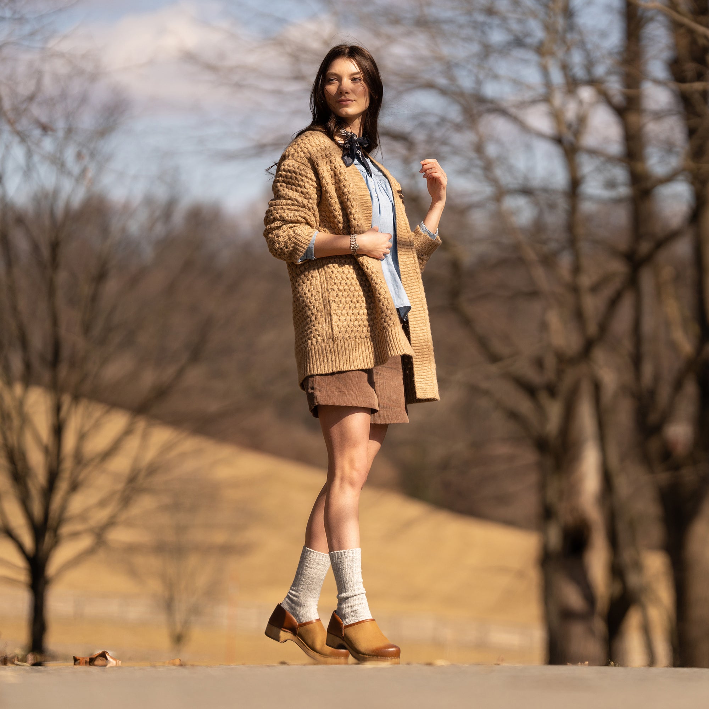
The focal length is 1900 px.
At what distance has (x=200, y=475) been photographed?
2520 centimetres

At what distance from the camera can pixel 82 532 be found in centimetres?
1891

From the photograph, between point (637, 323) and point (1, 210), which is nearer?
point (1, 210)

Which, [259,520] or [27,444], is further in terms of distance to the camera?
[259,520]

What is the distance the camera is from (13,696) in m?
5.03

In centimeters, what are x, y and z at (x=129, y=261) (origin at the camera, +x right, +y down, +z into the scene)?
(-234, -96, 1975)

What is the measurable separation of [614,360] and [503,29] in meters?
13.1

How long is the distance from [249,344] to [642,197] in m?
5.47

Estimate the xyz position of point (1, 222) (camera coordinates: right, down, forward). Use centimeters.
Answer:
(-332, -125, 1791)

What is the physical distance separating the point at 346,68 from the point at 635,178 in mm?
12682

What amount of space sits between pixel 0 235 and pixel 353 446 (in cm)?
1186

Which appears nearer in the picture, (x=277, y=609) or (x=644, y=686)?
(x=644, y=686)

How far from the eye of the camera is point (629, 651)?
99.8 ft

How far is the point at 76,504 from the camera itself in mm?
34969

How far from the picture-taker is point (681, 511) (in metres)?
21.0

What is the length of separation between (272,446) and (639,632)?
2605 cm

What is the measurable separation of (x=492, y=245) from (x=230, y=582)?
21.9 metres

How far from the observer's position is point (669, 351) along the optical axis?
1168 inches

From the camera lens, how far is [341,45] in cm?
703

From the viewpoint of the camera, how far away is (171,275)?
2077 cm

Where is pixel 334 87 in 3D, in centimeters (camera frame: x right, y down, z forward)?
(-7, -98, 695)

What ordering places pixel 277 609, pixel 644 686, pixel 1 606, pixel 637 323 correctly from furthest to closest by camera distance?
pixel 1 606, pixel 637 323, pixel 277 609, pixel 644 686

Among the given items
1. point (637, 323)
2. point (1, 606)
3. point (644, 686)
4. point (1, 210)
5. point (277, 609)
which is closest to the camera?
point (644, 686)
